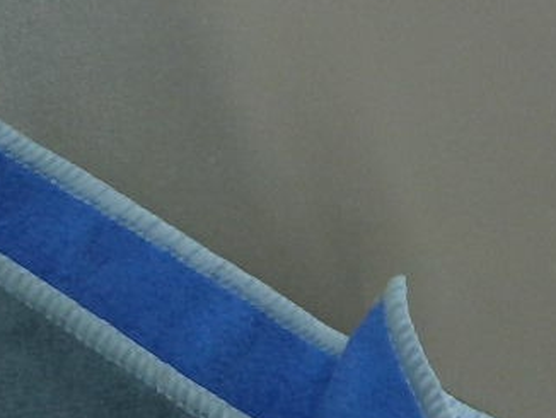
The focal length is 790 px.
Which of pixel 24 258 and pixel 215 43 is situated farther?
pixel 215 43

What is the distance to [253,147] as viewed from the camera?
0.693 ft

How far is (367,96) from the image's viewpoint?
8.65 inches

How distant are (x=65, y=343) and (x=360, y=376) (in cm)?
7.2

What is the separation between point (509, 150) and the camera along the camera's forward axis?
227 millimetres

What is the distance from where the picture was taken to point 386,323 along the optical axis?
0.20 meters

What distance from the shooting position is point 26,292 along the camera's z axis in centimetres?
18.8

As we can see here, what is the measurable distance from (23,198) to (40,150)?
0.01 metres

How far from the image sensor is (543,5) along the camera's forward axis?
0.23 m

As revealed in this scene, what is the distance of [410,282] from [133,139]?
83mm

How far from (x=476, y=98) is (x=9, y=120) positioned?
0.13 meters

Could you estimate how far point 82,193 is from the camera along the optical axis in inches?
7.73

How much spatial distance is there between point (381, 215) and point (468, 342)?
0.131 feet

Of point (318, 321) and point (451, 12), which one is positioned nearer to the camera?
point (318, 321)

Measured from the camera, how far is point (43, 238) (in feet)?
0.63

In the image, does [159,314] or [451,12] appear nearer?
[159,314]

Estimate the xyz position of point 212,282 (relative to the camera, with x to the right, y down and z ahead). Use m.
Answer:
(-0.017, 0.018, 0.201)

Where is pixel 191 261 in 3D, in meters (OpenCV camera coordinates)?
(-0.022, 0.013, 0.200)

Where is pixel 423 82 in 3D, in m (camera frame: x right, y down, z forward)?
(0.041, -0.036, 0.224)

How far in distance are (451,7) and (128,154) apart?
10.3cm

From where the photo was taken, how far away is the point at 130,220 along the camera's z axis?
0.649 ft
